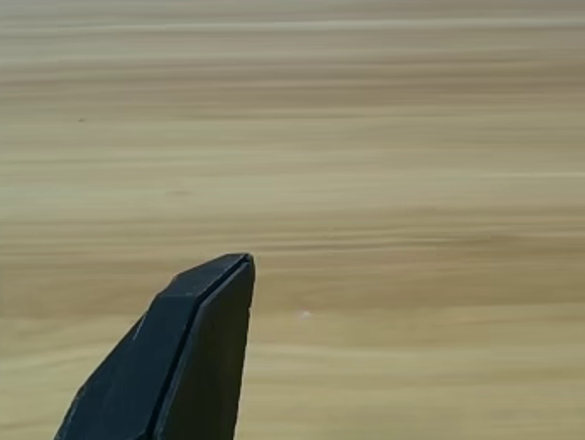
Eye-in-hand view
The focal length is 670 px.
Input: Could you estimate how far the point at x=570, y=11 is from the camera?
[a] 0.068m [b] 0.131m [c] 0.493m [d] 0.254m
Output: [c]
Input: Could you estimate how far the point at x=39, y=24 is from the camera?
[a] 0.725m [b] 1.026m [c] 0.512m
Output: [c]
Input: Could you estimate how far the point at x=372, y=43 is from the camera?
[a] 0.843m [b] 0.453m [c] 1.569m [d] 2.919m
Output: [b]
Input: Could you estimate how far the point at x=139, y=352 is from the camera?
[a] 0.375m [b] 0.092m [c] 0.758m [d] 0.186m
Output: [b]
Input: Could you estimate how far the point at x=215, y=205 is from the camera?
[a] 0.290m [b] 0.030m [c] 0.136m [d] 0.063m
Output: [a]
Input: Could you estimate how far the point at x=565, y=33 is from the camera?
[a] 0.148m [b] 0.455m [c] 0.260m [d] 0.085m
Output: [b]
